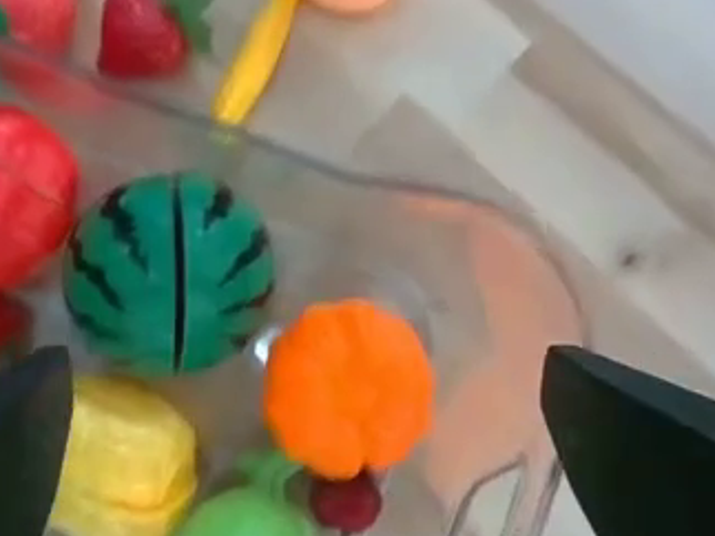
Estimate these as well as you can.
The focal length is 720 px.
- Width of the striped watermelon greater than 2 cm? Reply YES or NO.
- YES.
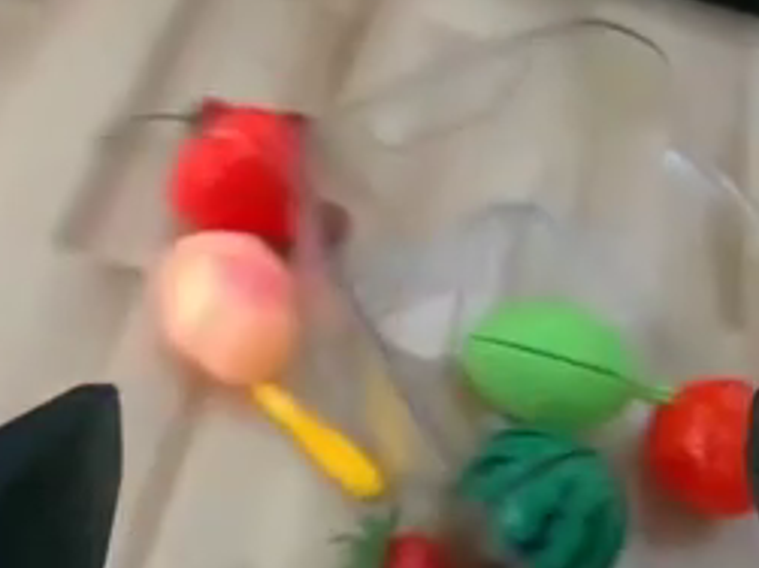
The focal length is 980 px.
- Width of the small toy watermelon @ (539, 484) greater than 4 cm? Reply YES or NO.
- YES.
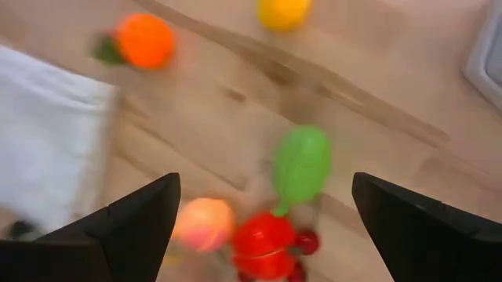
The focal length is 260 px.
- Width of the green fruit @ (302, 160) greater than 3 cm? Reply YES or NO.
- YES.
